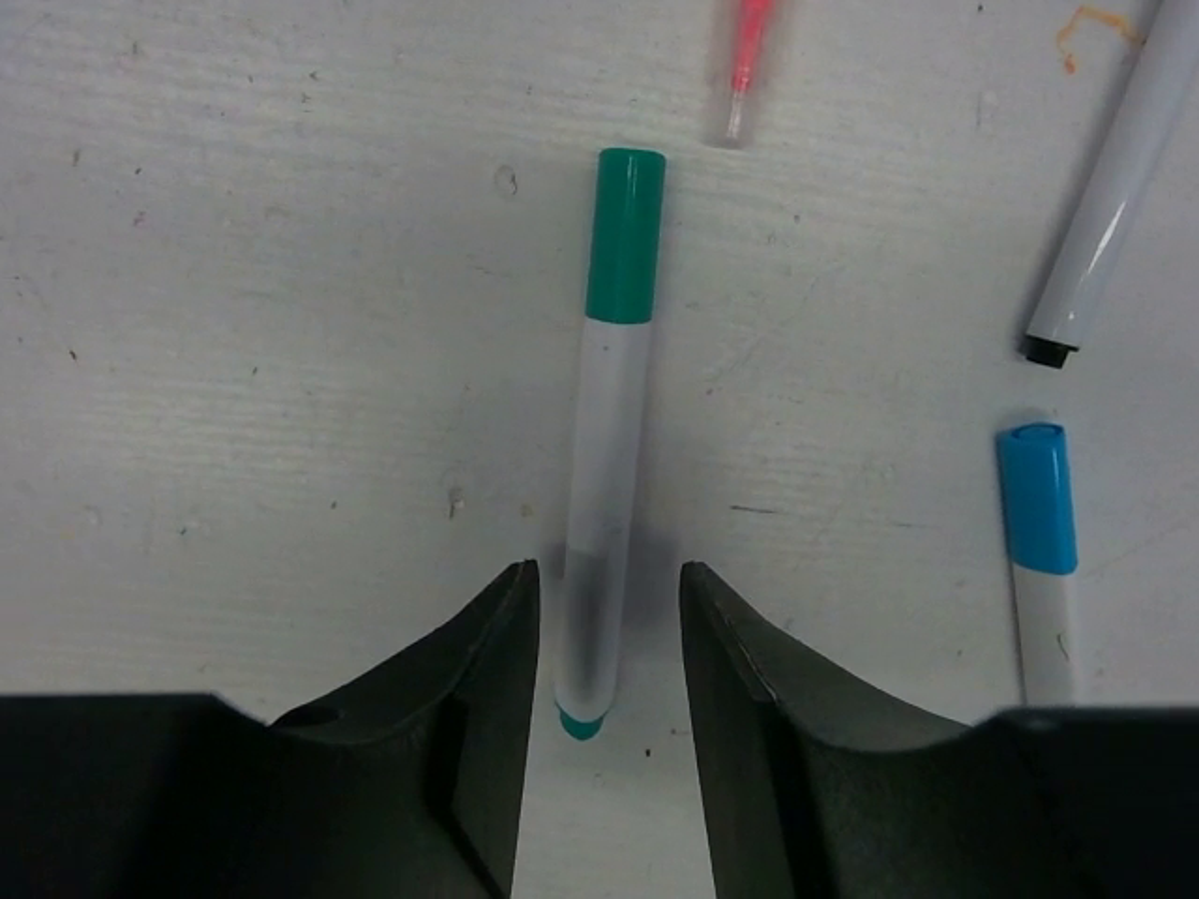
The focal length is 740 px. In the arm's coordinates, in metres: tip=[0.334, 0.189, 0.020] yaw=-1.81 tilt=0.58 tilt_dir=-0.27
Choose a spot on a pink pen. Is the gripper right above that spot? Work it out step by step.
Pink pen: at (750, 47)
Spot straight below the gripper: (607, 535)
Gap right in the picture ≈ 0.026 m
Gap up in the picture ≈ 0.093 m
Picture right, in the arm's axes = (cos(yaw), sin(yaw)) = (cos(-1.81), sin(-1.81)) = (-0.237, -0.972)
Picture up, in the arm's axes = (-sin(yaw), cos(yaw)) = (0.972, -0.237)
Move = gap right × picture right + gap up × picture up = 0.026 × (-0.237, -0.972) + 0.093 × (0.972, -0.237) = (0.084, -0.047) m
Goal = tip + move = (0.334, 0.189) + (0.084, -0.047) = (0.418, 0.142) m
Length of the move = √(0.084² + (-0.047)²) = 0.096 m
Lined up (within 0.02 m)? 0.096 ≥ 0.02, so no
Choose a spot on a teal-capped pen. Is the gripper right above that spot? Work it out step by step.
Teal-capped pen: at (604, 478)
Spot straight below the gripper: (607, 535)
Gap right in the picture ≈ -0.001 m
Gap up in the picture ≈ 0.012 m
Picture right, in the arm's axes = (cos(yaw), sin(yaw)) = (cos(-1.81), sin(-1.81)) = (-0.237, -0.972)
Picture up, in the arm's axes = (-sin(yaw), cos(yaw)) = (0.972, -0.237)
Move = gap right × picture right + gap up × picture up = -0.001 × (-0.237, -0.972) + 0.012 × (0.972, -0.237) = (0.012, -0.002) m
Goal = tip + move = (0.334, 0.189) + (0.012, -0.002) = (0.346, 0.187) m
Length of the move = √(0.012² + (-0.002)²) = 0.012 m
Lined up (within 0.02 m)? 0.012 < 0.02, so yes
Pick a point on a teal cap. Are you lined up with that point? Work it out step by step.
Teal cap: at (626, 235)
Spot straight below the gripper: (607, 535)
Gap right in the picture ≈ 0.004 m
Gap up in the picture ≈ 0.061 m
Picture right, in the arm's axes = (cos(yaw), sin(yaw)) = (cos(-1.81), sin(-1.81)) = (-0.237, -0.972)
Picture up, in the arm's axes = (-sin(yaw), cos(yaw)) = (0.972, -0.237)
Move = gap right × picture right + gap up × picture up = 0.004 × (-0.237, -0.972) + 0.061 × (0.972, -0.237) = (0.058, -0.018) m
Goal = tip + move = (0.334, 0.189) + (0.058, -0.018) = (0.392, 0.171) m
Length of the move = √(0.058² + (-0.018)²) = 0.061 m
Lined up (within 0.02 m)? 0.061 ≥ 0.02, so no
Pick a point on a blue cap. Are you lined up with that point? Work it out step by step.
Blue cap: at (1036, 497)
Spot straight below the gripper: (607, 535)
Gap right in the picture ≈ 0.088 m
Gap up in the picture ≈ 0.009 m
Picture right, in the arm's axes = (cos(yaw), sin(yaw)) = (cos(-1.81), sin(-1.81)) = (-0.237, -0.972)
Picture up, in the arm's axes = (-sin(yaw), cos(yaw)) = (0.972, -0.237)
Move = gap right × picture right + gap up × picture up = 0.088 × (-0.237, -0.972) + 0.009 × (0.972, -0.237) = (-0.012, -0.088) m
Goal = tip + move = (0.334, 0.189) + (-0.012, -0.088) = (0.322, 0.101) m
Length of the move = √((-0.012)² + (-0.088)²) = 0.089 m
Lined up (within 0.02 m)? 0.089 ≥ 0.02, so no
